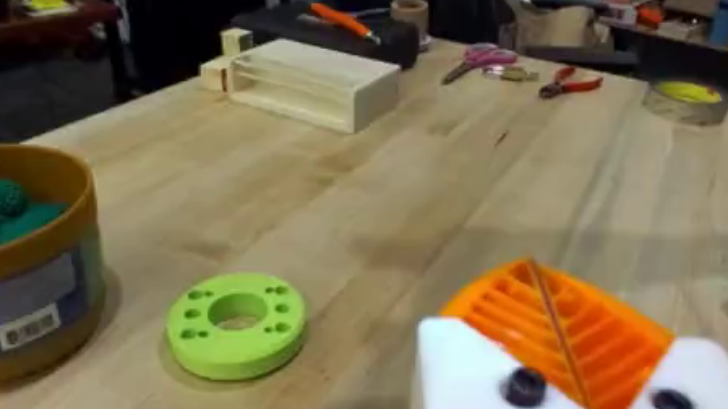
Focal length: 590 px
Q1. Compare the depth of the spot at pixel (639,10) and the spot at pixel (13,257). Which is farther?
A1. The spot at pixel (639,10).

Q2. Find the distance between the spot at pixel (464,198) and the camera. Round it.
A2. About 57 centimeters.

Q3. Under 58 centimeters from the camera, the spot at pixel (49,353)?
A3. Yes.

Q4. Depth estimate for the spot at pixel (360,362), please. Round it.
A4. About 38 centimeters.

